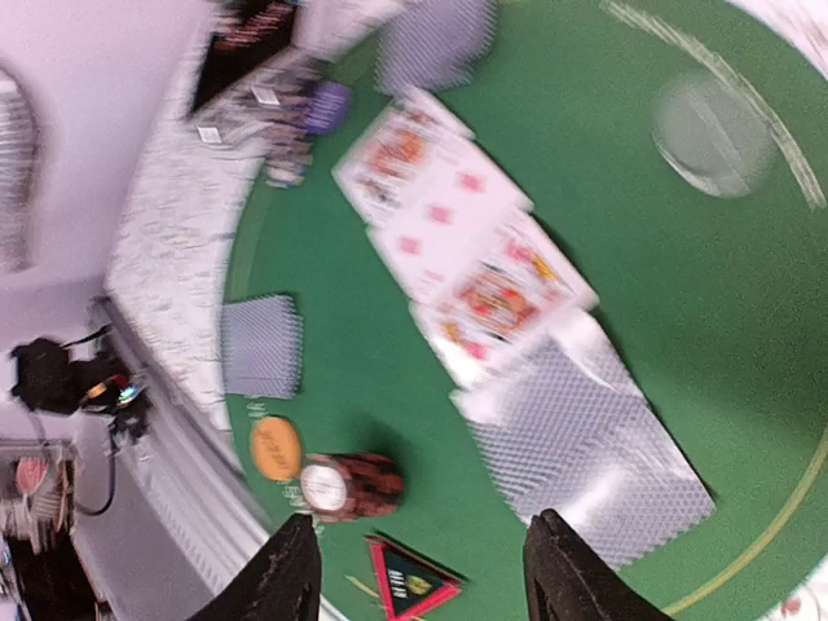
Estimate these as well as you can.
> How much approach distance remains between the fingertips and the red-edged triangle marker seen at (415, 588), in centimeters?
Approx. 7.2 centimeters.
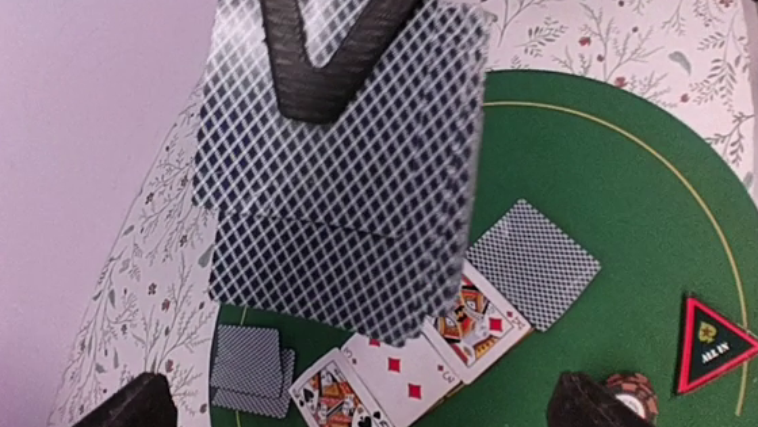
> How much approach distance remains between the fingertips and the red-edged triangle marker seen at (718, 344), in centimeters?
Approx. 8.4 centimeters.
